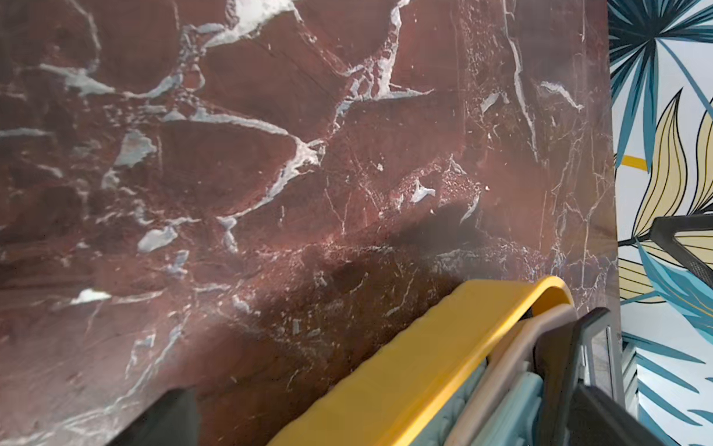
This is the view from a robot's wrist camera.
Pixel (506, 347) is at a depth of 23.0 cm.
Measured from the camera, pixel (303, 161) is 19.3 cm away.
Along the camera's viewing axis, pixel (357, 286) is 22.2 cm out.
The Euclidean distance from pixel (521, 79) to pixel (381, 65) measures 18.7 cm.
